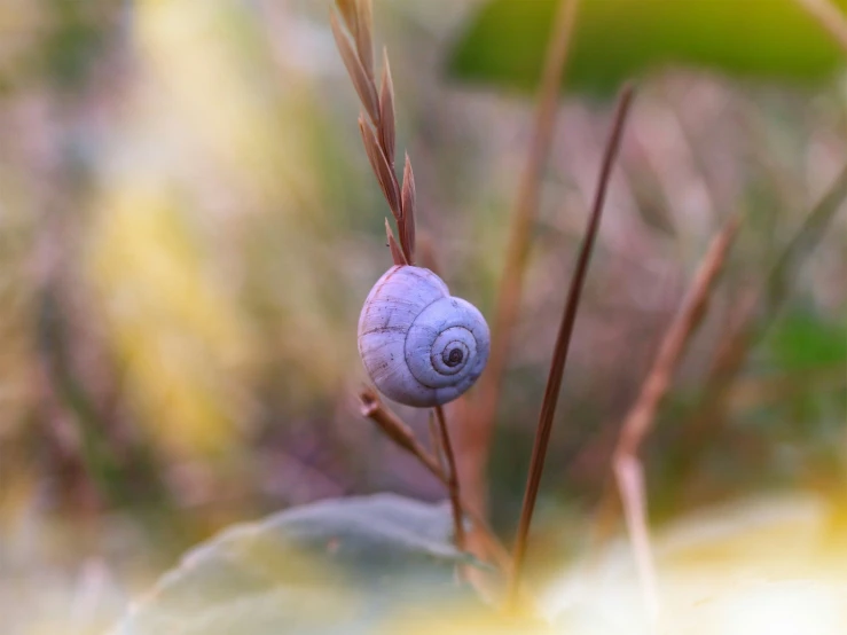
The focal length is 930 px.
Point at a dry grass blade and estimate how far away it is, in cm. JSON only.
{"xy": [564, 346], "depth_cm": 8.9}
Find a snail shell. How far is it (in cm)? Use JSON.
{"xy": [421, 338], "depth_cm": 9.0}
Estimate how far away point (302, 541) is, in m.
0.092
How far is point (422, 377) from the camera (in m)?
0.087
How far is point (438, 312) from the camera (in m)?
0.091
